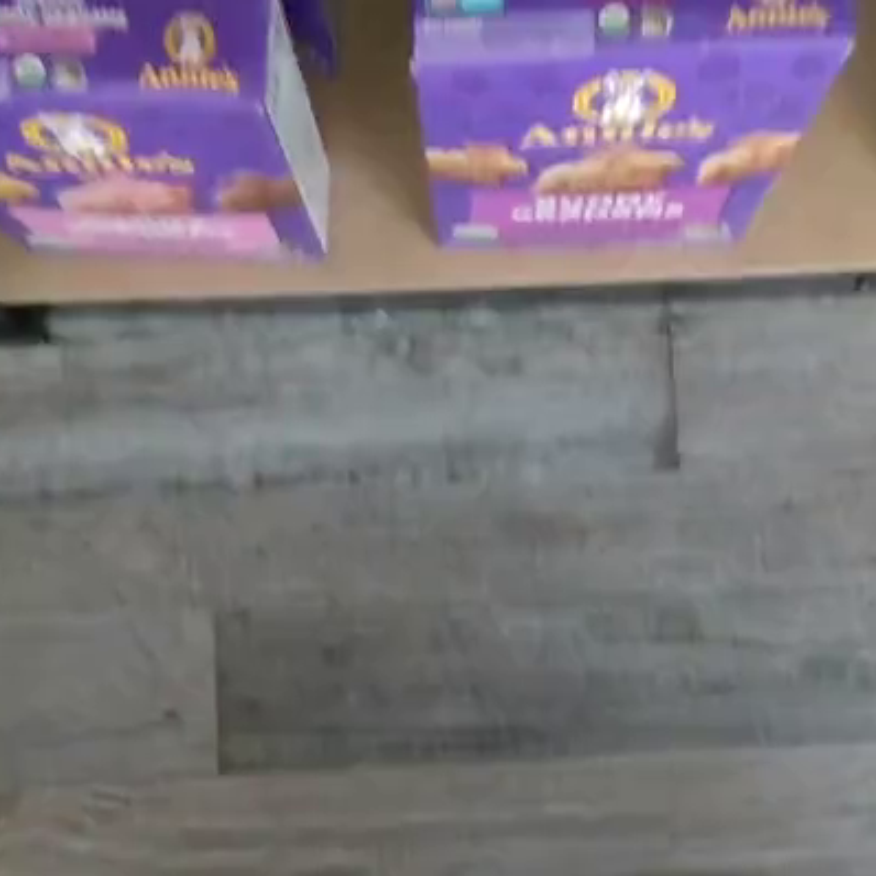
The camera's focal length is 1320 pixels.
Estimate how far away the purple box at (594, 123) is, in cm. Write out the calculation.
Physical size ≈ 13.6 cm
Edges: (423, 123), (808, 123)
Size in the image = 808 − 423 = 385 px
Distance from the camera = focal length × physical size ÷ size in the image = 1320 × 13.6 ÷ 385 = 46.6 cm
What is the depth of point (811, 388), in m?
0.68
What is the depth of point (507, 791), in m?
0.66
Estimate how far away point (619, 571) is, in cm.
67.0
